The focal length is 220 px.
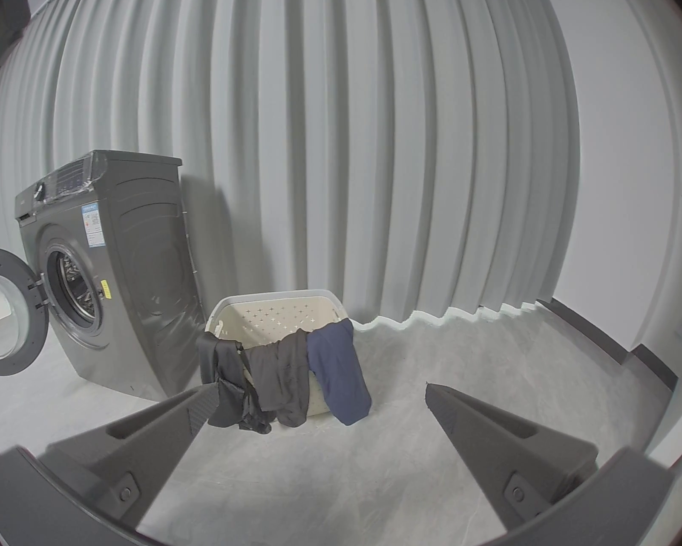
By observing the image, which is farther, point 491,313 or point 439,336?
point 491,313

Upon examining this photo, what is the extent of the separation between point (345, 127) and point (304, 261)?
628 millimetres

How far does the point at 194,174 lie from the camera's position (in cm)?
79.1

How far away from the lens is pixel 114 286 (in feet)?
1.316

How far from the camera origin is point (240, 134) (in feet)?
2.538

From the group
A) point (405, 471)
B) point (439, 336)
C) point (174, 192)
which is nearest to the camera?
point (405, 471)

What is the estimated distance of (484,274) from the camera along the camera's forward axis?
1135 mm

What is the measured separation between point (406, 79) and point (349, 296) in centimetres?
105.6

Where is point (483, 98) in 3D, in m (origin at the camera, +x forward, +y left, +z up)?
(0.797, -0.707, 0.831)

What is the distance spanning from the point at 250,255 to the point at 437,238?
0.919 meters

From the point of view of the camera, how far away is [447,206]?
3.308 feet

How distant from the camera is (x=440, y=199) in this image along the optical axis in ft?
3.318

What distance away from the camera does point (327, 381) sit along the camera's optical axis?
20.07 inches

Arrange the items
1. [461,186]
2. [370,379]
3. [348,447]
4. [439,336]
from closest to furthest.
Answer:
[348,447] → [370,379] → [461,186] → [439,336]

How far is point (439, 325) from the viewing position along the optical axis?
118.7cm

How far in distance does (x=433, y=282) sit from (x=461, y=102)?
0.902 metres

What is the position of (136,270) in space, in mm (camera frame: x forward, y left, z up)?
(471, 575, 9)

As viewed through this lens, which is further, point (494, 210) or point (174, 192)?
point (494, 210)

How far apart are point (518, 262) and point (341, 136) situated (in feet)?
3.978

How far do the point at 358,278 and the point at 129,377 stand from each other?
104.6 cm

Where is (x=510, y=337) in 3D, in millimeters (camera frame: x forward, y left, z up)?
(1057, -953, -352)

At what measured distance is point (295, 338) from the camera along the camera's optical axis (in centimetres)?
51.2

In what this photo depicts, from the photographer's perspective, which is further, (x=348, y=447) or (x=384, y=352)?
(x=384, y=352)
